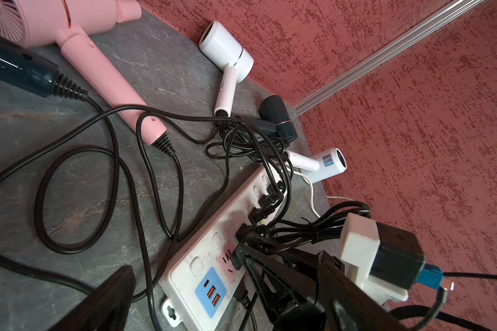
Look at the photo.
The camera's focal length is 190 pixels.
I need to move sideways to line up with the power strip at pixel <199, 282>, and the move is 0.029 metres to the left.
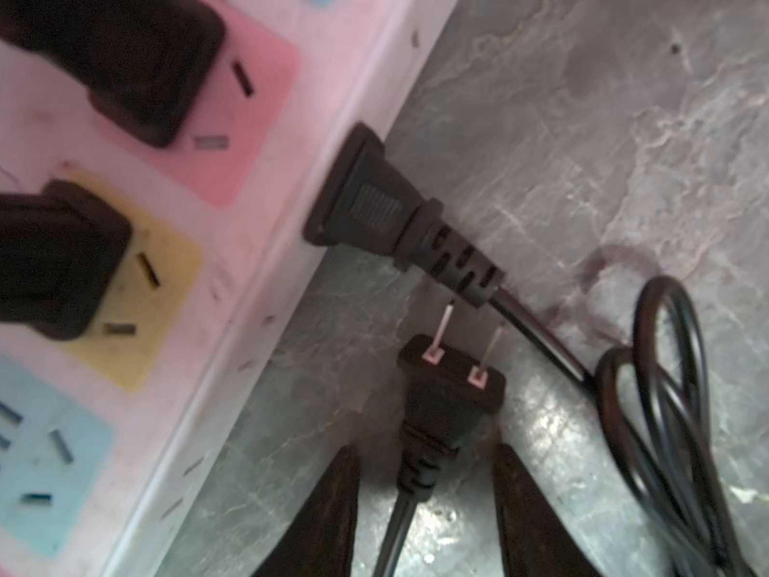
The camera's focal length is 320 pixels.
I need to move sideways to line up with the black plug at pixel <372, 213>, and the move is 0.013 metres to the left.
